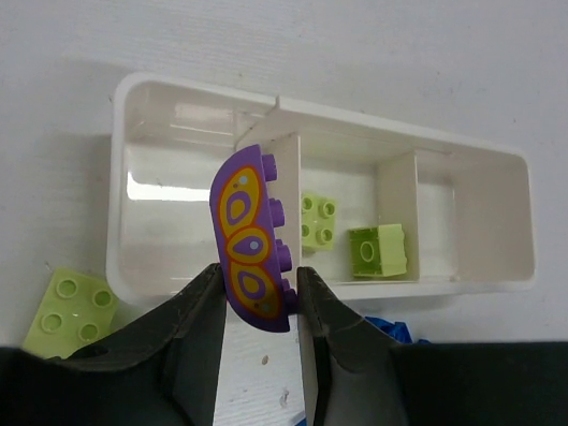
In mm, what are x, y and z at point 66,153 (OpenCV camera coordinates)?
(-112, -30, 217)

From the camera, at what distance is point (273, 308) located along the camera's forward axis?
13.8 cm

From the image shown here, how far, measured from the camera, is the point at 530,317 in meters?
0.373

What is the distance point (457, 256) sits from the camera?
13.05 inches

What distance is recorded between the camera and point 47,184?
21.1 cm

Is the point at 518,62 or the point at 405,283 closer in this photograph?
the point at 405,283

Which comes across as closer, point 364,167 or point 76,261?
point 76,261

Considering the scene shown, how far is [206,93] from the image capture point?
0.645 feet

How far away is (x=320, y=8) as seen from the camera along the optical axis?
1.007ft

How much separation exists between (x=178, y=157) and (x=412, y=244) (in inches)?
6.01

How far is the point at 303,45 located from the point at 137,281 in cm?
19.2

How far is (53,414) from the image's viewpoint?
4.5 centimetres

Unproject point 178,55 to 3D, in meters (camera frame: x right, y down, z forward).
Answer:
(-0.063, -0.094, 0.252)

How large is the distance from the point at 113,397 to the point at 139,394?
1.0 centimetres

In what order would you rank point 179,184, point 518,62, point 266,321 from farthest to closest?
point 518,62 → point 179,184 → point 266,321

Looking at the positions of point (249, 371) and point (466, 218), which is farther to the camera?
point (466, 218)

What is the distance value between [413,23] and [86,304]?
32.4 centimetres

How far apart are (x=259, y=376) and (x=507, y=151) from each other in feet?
0.723

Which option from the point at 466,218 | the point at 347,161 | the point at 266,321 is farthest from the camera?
the point at 466,218

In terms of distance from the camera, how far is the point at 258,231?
13.7cm

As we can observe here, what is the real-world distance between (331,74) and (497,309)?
0.240m

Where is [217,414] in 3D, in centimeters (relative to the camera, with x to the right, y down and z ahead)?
(-3.8, 11.5, 23.3)

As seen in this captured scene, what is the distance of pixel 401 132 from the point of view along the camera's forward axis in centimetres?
24.2
